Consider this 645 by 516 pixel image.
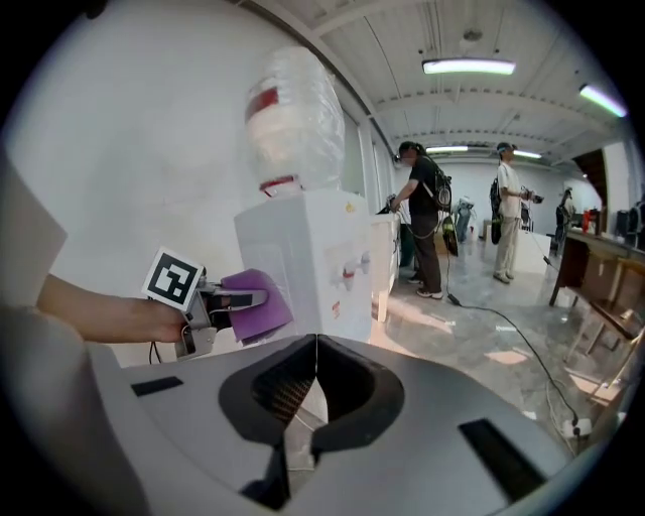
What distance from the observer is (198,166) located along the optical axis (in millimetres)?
446

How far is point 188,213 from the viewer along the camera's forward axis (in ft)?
1.466

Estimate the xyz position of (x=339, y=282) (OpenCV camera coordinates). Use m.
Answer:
(0.034, 0.048, 0.308)

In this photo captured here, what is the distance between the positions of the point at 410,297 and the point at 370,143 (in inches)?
100.85

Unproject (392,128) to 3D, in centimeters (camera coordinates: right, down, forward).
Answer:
(152.3, -285.1, 251.8)

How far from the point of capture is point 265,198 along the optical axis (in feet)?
2.381

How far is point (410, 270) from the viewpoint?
1949 mm

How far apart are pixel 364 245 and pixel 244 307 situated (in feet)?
1.043

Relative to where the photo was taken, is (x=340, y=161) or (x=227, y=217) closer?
(x=340, y=161)

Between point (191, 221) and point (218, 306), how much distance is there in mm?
474

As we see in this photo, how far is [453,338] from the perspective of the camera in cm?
74.7

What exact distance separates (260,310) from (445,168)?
206.14 inches

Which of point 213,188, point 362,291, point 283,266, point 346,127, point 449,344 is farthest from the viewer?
point 346,127

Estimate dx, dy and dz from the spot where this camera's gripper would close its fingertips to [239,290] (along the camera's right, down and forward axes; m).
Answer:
(-0.130, -0.001, 0.122)

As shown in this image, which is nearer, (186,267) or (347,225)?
(186,267)

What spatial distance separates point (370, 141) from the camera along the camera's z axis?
7.236 ft

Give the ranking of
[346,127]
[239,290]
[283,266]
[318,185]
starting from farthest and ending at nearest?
1. [346,127]
2. [318,185]
3. [283,266]
4. [239,290]

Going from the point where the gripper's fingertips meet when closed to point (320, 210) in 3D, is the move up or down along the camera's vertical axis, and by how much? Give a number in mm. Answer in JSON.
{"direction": "up", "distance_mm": 138}

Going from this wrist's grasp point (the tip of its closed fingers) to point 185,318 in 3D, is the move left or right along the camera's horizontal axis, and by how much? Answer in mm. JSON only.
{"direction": "left", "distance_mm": 175}

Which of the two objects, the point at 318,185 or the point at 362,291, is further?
the point at 362,291

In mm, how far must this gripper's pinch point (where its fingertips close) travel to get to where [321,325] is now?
183

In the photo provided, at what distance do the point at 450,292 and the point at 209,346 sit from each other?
1850 mm

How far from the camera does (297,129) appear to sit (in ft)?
0.849

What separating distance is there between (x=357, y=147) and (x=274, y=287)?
2.719 m

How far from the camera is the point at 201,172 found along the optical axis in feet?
1.511

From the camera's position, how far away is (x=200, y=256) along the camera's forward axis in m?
0.491

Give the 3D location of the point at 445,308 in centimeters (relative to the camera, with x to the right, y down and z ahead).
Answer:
(104.2, 41.8, 104.1)
